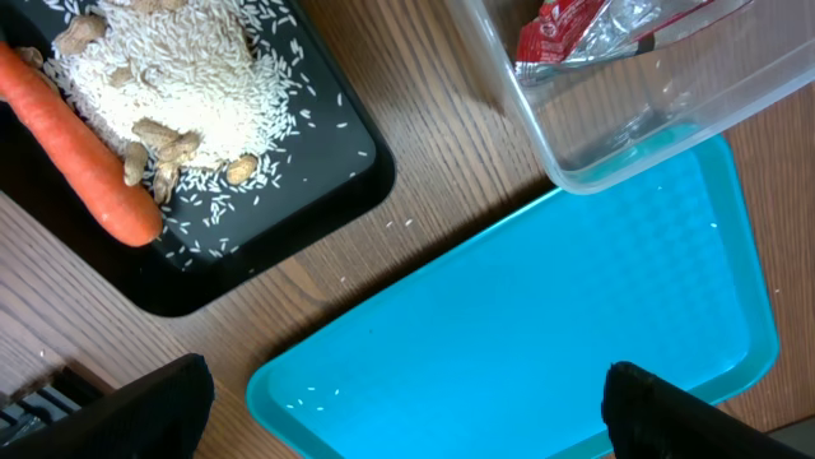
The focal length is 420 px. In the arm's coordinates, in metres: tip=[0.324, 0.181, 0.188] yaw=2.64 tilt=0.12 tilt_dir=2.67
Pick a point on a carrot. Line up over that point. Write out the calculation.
Carrot: at (120, 204)
Where the gripper would land: (371, 151)
Error right in the picture: about -0.148 m
Error up in the picture: about -0.019 m
Picture right, in the arm's axes = (cos(yaw), sin(yaw)) = (cos(2.64), sin(2.64)) = (-0.877, 0.481)
Picture up, in the arm's axes = (-sin(yaw), cos(yaw)) = (-0.481, -0.877)
Move = error right * picture right + error up * picture up = -0.148 * (-0.877, 0.481) + (-0.019) * (-0.481, -0.877) = (0.139, -0.055) m
New position = tip + move = (0.324, 0.181) + (0.139, -0.055) = (0.463, 0.126) m
Distance to move = sqrt(0.139^2 + (-0.055)^2) = 0.149 m
Lined up to begin with (within 0.02 m)? 0.149 >= 0.02, so no
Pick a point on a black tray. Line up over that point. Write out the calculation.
Black tray: at (301, 209)
Where the gripper would land: (371, 151)
Error right in the picture: about -0.049 m
Error up in the picture: about -0.039 m
Picture right, in the arm's axes = (cos(yaw), sin(yaw)) = (cos(2.64), sin(2.64)) = (-0.877, 0.481)
Picture up, in the arm's axes = (-sin(yaw), cos(yaw)) = (-0.481, -0.877)
Move = error right * picture right + error up * picture up = -0.049 * (-0.877, 0.481) + (-0.039) * (-0.481, -0.877) = (0.062, 0.011) m
New position = tip + move = (0.324, 0.181) + (0.062, 0.011) = (0.386, 0.192) m
Distance to move = sqrt(0.062^2 + 0.011^2) = 0.063 m
Lined up to begin with (within 0.02 m)? 0.063 >= 0.02, so no
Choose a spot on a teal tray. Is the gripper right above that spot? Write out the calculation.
Teal tray: at (453, 371)
Where the gripper would land: (371, 151)
Error right in the picture: about 0.066 m
Error up in the picture: about -0.199 m
Picture right, in the arm's axes = (cos(yaw), sin(yaw)) = (cos(2.64), sin(2.64)) = (-0.877, 0.481)
Picture up, in the arm's axes = (-sin(yaw), cos(yaw)) = (-0.481, -0.877)
Move = error right * picture right + error up * picture up = 0.066 * (-0.877, 0.481) + (-0.199) * (-0.481, -0.877) = (0.038, 0.206) m
New position = tip + move = (0.324, 0.181) + (0.038, 0.206) = (0.362, 0.387) m
Distance to move = sqrt(0.038^2 + 0.206^2) = 0.209 m
Lined up (within 0.02 m)? 0.209 >= 0.02, so no
